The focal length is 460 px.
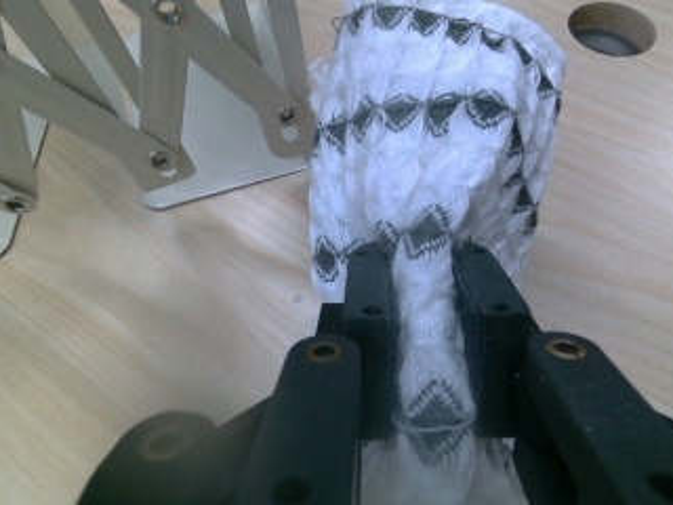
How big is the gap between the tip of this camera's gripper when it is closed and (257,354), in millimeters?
91

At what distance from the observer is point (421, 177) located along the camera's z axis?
0.09 m

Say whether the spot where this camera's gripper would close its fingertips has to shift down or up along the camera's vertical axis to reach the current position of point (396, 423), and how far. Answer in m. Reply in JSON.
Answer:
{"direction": "down", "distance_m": 0.023}

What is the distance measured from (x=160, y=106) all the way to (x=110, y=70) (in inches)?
0.70

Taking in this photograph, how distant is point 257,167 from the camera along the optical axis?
0.728 ft

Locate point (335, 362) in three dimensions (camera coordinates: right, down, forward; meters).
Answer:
(0.000, 0.016, 0.069)

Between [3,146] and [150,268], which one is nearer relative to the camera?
[3,146]

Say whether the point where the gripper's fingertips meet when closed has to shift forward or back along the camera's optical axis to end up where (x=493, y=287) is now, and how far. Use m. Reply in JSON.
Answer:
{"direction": "back", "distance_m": 0.030}

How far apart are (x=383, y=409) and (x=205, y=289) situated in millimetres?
135

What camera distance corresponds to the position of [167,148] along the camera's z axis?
0.577ft

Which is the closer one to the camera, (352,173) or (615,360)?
(352,173)

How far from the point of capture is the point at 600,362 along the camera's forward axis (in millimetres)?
65

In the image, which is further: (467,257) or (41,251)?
(41,251)

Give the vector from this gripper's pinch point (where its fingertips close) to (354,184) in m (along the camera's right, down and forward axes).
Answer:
(-0.014, -0.024, 0.005)

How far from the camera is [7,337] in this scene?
0.20 m

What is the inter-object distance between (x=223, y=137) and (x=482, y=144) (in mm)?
171

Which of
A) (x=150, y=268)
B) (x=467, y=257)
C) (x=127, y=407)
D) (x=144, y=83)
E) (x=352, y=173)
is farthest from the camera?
(x=150, y=268)

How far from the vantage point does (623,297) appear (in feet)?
0.58

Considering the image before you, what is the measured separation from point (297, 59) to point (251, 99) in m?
0.02

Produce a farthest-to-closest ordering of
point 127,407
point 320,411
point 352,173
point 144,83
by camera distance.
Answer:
1. point 127,407
2. point 144,83
3. point 352,173
4. point 320,411

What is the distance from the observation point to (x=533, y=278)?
184 mm

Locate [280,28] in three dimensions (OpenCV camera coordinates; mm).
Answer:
(-18, -75, 154)

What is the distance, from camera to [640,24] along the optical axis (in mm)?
257

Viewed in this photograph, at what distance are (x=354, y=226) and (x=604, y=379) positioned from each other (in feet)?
0.23

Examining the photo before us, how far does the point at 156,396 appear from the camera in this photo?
17.7cm

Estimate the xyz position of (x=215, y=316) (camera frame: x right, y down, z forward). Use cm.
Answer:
(-4.8, 2.6, 19.0)
